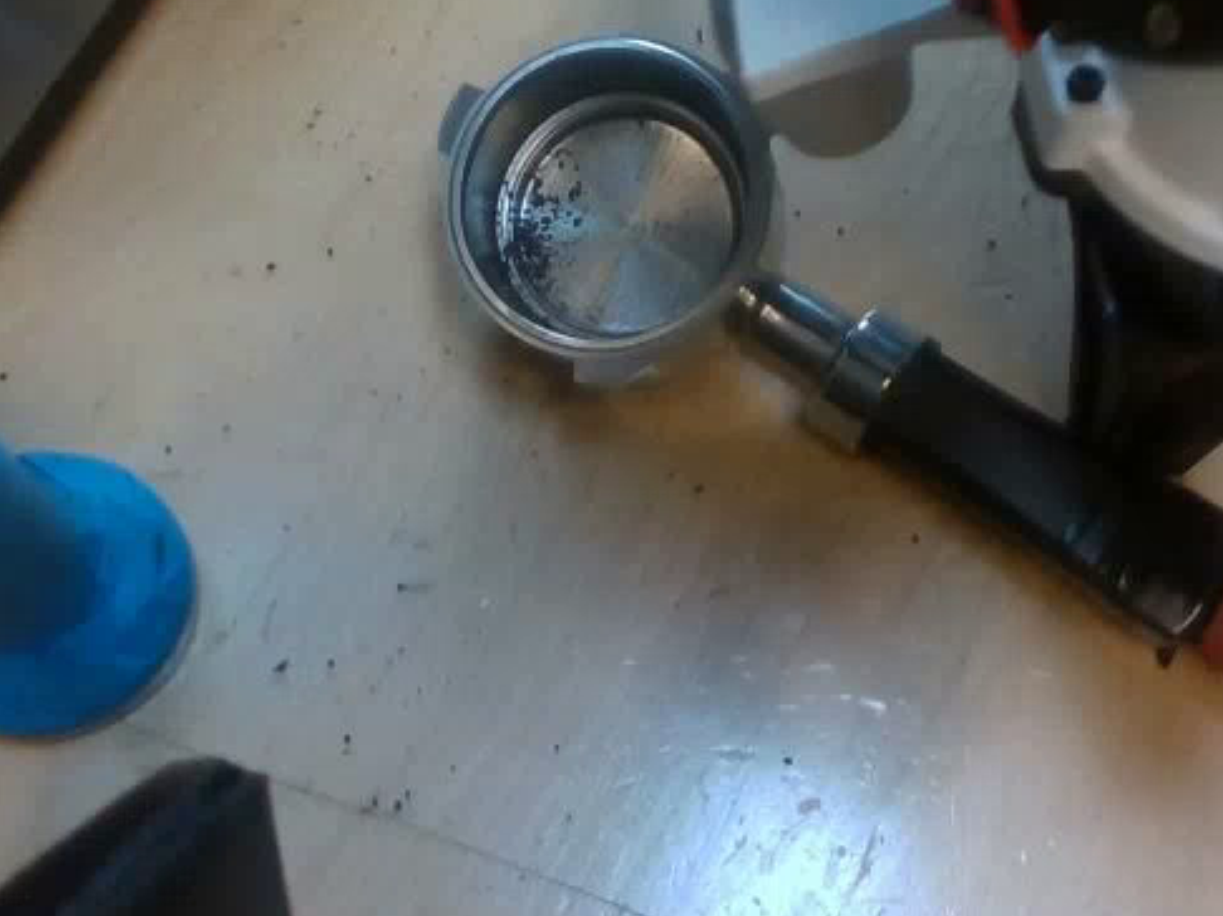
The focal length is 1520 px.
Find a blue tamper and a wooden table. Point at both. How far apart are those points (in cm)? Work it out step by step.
Blue tamper: at (41, 590), depth: about 24.3 cm
Wooden table: at (544, 715), depth: about 27.9 cm
Difference in the image plane: about 7.9 cm
Depth difference = 27.9 - 24.3 = 3.6 cm
Distance = sqrt(difference in the image plane^2 + depth difference^2) = sqrt(7.9^2 + 3.6^2) = 8.7 cm
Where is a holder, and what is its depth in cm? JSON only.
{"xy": [851, 373], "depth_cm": 28.7}
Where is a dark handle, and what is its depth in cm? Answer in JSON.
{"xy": [1035, 489], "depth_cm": 28.4}
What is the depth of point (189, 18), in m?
0.321
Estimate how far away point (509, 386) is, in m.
0.300
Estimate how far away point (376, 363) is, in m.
0.299
